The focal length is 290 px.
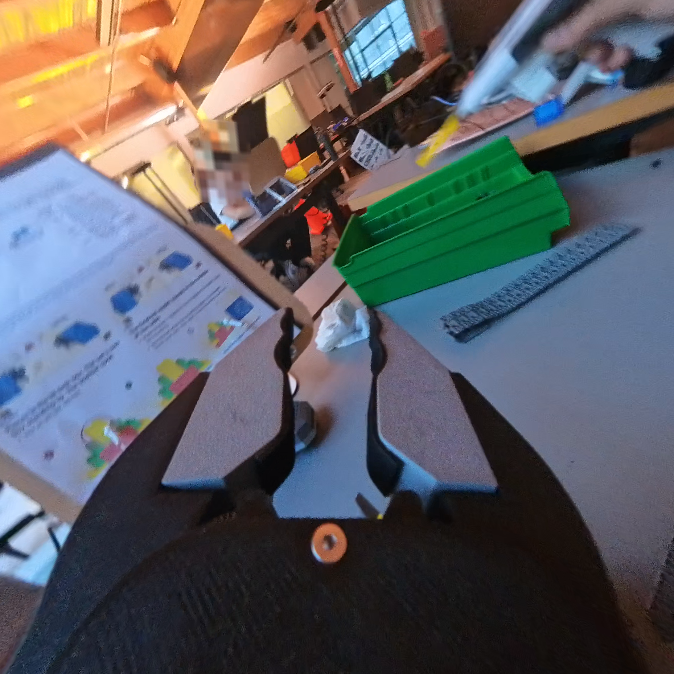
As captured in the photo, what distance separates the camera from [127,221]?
1.216ft

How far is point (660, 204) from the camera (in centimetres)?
34.3

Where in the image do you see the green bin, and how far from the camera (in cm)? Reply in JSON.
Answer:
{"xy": [456, 240], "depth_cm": 39.1}

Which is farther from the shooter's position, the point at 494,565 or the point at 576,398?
the point at 576,398

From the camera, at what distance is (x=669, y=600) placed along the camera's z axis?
0.147 metres

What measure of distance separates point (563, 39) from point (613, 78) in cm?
32.7

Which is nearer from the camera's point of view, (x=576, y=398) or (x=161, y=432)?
(x=161, y=432)

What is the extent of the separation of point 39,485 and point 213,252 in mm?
303

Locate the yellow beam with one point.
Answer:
(439, 139)

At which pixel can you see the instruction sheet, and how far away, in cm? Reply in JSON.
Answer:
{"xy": [97, 311], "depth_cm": 32.1}

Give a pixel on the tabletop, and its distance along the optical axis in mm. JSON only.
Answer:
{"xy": [550, 387], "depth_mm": 256}

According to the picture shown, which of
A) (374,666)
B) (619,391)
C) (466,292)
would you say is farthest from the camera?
(466,292)

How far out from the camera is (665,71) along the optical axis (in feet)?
0.853

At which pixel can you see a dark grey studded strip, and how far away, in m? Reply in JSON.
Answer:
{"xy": [537, 281], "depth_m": 0.342}

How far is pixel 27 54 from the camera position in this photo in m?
3.622

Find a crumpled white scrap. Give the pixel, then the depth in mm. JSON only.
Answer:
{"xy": [340, 329], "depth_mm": 447}

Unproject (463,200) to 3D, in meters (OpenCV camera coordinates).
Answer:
(0.223, -0.245, 0.529)

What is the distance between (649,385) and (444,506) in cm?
26.5

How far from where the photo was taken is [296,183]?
2.371 m

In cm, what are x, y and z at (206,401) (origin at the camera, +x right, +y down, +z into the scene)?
(-3.7, 1.8, 8.2)

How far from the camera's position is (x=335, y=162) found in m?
2.087

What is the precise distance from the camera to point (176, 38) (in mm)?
4887

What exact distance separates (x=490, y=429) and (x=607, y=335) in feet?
0.910
